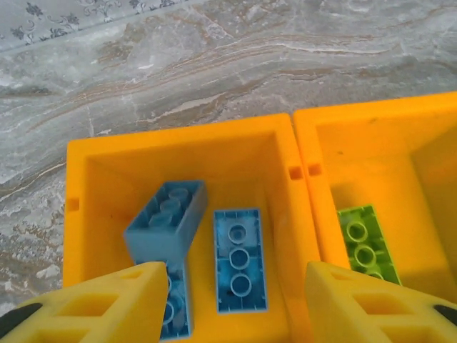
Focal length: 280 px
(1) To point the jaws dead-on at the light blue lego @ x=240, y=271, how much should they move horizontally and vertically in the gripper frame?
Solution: right 3 mm / down 59 mm
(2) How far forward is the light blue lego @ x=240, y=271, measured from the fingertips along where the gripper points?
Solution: 62 mm
